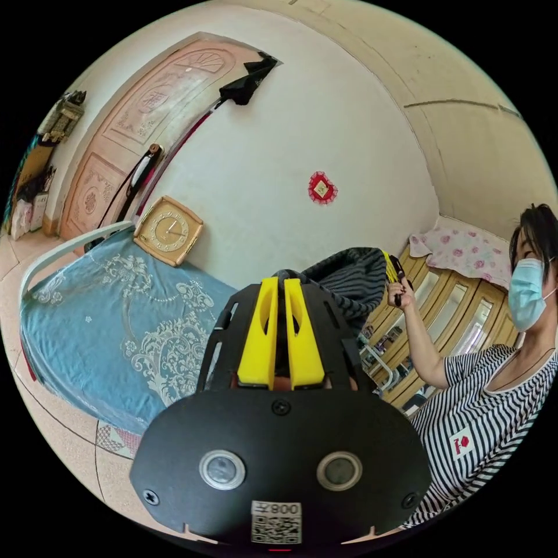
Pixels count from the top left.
**Say the depth of the spot at (x=286, y=173). In cm, please. Tell me briefly.**
99.8 cm.

**The spot at (x=371, y=349) is how far from the camera (cm)? Tell me briefly.**
It's roughly 150.1 cm from the lens.

**Looking at this photo, what's the depth of the spot at (x=247, y=265) (cm)? Tell me briefly.**
121.3 cm or so.

**Find the real distance, not the image one, between the spot at (x=185, y=220) and the spot at (x=186, y=208). In cm, please. Tell me briefly.**
They're about 7.4 cm apart.

